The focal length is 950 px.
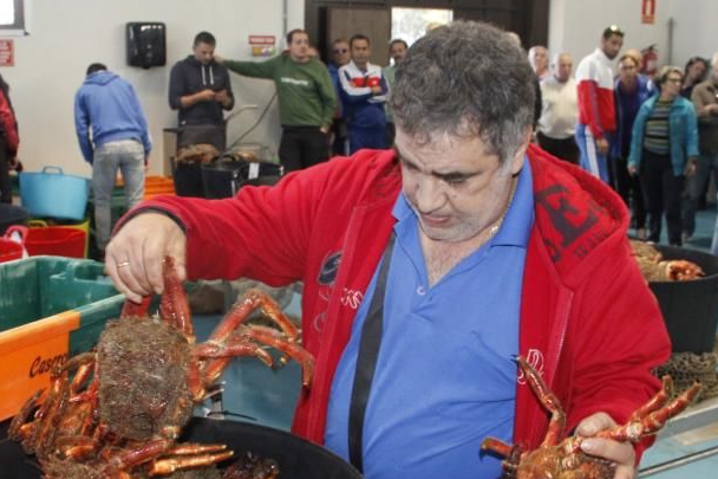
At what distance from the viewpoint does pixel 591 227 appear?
1.59 meters

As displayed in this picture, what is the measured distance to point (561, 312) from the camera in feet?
5.08

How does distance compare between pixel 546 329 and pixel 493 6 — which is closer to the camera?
pixel 546 329

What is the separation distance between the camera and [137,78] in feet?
31.7

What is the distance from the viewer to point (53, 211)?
6.06m

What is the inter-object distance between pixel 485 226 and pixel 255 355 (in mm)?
451

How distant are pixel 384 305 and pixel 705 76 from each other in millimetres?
10982

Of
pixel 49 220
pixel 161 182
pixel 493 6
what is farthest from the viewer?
pixel 493 6

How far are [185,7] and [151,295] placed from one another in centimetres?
867

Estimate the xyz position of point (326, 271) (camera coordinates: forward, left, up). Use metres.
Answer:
(1.71, 0.06, -0.06)

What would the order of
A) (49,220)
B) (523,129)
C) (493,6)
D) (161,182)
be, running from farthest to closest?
(493,6) → (161,182) → (49,220) → (523,129)

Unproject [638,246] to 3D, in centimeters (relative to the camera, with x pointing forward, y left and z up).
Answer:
(348, -98, -3)

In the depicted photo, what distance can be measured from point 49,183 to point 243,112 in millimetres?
4571

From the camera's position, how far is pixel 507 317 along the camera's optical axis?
158 centimetres

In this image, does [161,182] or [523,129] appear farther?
[161,182]

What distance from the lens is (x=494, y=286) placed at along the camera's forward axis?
5.29 feet

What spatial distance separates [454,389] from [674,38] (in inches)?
505

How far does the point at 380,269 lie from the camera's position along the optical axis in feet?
5.41

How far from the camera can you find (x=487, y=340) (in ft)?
5.17

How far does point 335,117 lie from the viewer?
32.9 ft

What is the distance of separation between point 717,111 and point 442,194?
27.6 ft

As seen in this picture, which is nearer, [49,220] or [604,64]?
[49,220]

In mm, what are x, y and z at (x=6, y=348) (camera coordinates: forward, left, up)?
(1777, 677, -208)
